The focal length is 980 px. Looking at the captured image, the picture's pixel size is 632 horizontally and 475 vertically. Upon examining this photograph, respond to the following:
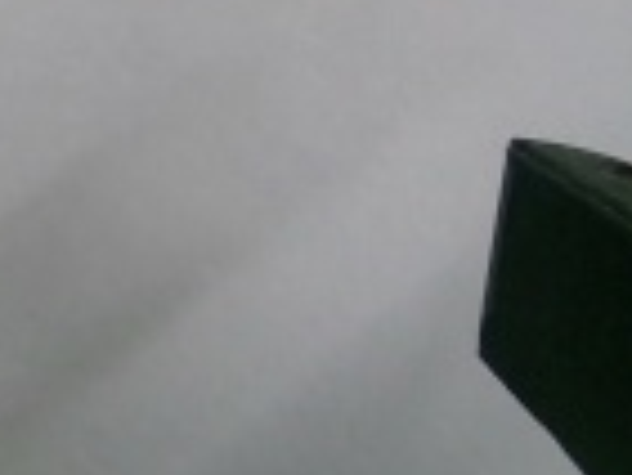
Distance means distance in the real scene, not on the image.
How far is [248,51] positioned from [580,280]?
0.070m

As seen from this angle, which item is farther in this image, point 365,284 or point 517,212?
point 365,284

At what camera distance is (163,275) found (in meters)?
0.143

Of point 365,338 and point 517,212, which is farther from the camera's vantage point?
point 365,338

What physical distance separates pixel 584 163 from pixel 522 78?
2.44 inches

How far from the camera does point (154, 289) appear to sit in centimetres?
14.2

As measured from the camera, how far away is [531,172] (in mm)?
101

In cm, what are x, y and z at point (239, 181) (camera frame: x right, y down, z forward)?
(-1.2, -0.8, 14.7)

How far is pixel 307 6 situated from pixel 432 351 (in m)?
0.055

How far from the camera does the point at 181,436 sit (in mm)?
141

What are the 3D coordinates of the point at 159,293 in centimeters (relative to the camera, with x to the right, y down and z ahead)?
(-2.3, 0.8, 14.2)

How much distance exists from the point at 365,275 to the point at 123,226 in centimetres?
3.6

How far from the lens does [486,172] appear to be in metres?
0.157

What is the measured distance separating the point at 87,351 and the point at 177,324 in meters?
0.014

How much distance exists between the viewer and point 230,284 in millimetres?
145

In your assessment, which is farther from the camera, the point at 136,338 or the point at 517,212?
the point at 136,338

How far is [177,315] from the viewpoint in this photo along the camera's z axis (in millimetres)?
143

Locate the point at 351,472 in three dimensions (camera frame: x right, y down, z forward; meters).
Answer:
(0.004, 0.034, 0.147)

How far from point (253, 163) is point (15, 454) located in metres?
0.055

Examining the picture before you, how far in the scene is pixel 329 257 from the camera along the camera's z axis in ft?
0.489

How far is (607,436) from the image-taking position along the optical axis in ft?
0.307
